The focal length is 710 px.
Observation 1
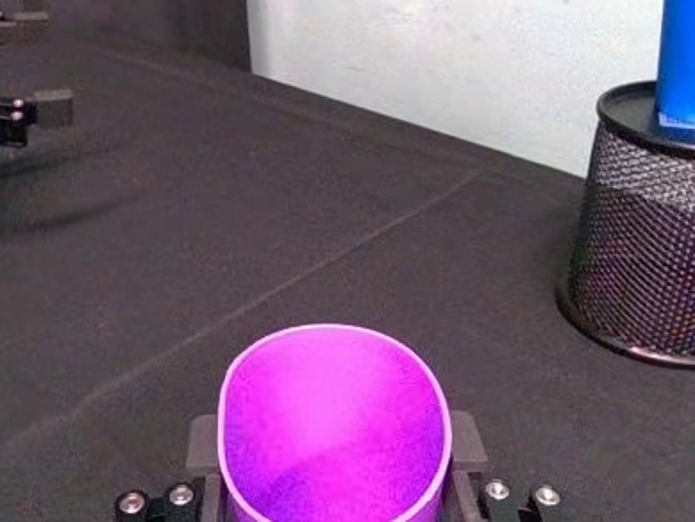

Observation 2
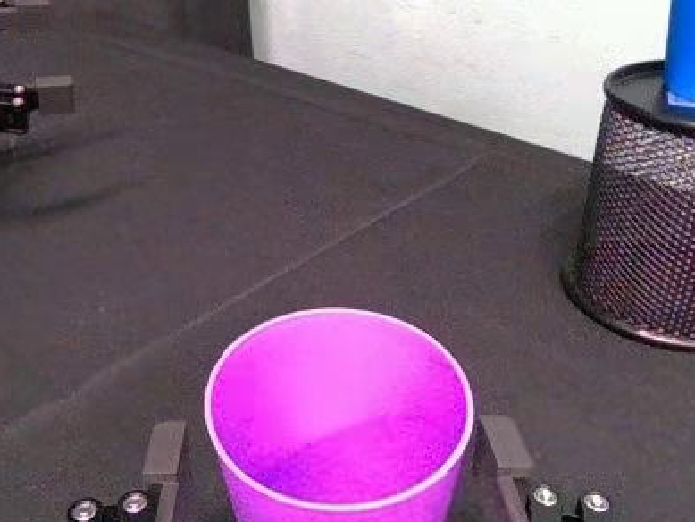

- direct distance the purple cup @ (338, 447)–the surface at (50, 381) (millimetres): 162
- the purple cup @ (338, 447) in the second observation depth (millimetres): 181
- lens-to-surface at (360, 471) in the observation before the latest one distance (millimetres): 181
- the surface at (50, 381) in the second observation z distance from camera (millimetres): 288
